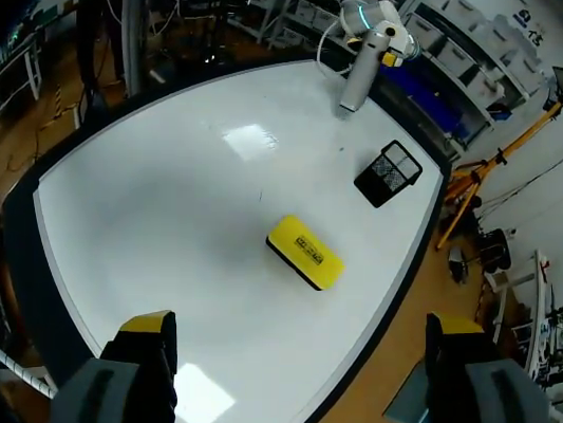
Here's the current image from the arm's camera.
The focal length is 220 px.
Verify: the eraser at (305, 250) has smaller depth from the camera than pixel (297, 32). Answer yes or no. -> Yes
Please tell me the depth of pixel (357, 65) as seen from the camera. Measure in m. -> 0.348
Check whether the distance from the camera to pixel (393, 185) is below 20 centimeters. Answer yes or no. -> No
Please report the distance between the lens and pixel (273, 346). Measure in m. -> 0.246
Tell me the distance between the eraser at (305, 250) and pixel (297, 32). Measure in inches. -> 100.7
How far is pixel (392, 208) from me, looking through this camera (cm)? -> 41.5
